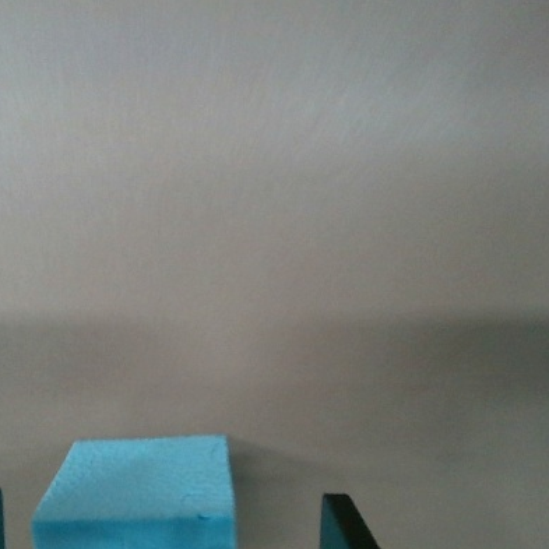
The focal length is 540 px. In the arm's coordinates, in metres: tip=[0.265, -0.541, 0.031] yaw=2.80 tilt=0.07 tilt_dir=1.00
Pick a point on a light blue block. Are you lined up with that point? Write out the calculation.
Light blue block: at (140, 535)
Spot straight below the gripper: (163, 520)
Error right in the picture ~ -0.005 m
Error up in the picture ~ 0.004 m
Picture right, in the arm's axes = (cos(yaw), sin(yaw)) = (cos(2.80), sin(2.80)) = (-0.942, 0.335)
Picture up, in the arm's axes = (-sin(yaw), cos(yaw)) = (-0.335, -0.942)
Move = error right * picture right + error up * picture up = -0.005 * (-0.942, 0.335) + 0.004 * (-0.335, -0.942) = (0.003, -0.005) m
Target = tip + move = (0.265, -0.541) + (0.003, -0.005) = (0.268, -0.546) m
Length of the move = sqrt(0.003**2 + (-0.005)**2) = 0.006 m
Lined up (within 0.02 m)? 0.006 < 0.02, so yes
